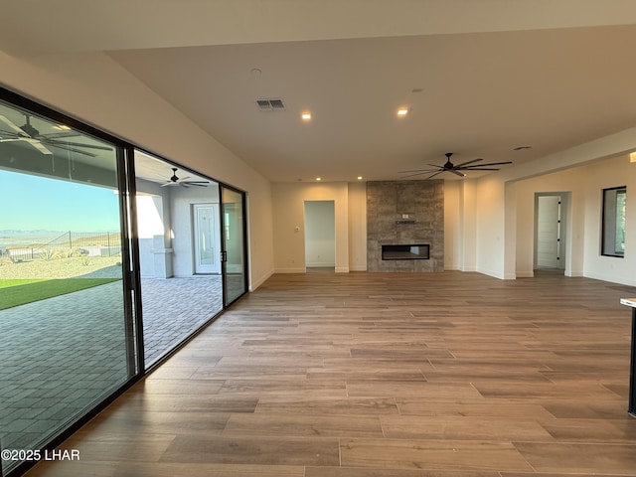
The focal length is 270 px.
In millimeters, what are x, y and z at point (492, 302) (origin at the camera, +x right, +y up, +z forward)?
(3226, -1186, 5035)

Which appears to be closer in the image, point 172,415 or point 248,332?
point 172,415

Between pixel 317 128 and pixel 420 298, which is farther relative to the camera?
pixel 420 298

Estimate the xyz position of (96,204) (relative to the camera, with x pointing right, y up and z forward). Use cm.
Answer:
(-180, 28, 222)

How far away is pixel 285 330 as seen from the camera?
3.79m

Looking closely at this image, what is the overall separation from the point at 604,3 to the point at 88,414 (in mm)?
4010

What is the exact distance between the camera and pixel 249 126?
3.75 metres

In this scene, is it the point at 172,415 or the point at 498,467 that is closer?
the point at 498,467

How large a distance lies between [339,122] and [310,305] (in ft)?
10.2

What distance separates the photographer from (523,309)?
181 inches

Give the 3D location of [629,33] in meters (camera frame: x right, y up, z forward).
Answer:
(2.31, 1.52, 2.02)

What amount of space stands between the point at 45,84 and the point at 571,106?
16.6ft

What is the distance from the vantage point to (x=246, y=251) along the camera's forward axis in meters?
6.16

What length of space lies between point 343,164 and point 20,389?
18.9 ft

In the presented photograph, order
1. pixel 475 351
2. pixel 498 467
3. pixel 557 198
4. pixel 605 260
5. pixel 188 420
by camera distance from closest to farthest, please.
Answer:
pixel 498 467, pixel 188 420, pixel 475 351, pixel 605 260, pixel 557 198

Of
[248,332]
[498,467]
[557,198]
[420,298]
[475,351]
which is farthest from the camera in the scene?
[557,198]

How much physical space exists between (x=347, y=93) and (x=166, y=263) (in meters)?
7.52

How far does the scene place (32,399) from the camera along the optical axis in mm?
1805

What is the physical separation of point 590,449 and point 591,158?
504 cm

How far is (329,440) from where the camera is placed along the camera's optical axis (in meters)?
1.81

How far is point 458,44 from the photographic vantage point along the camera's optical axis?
2.11 m

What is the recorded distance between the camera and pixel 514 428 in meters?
1.89

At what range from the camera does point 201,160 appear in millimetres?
3807
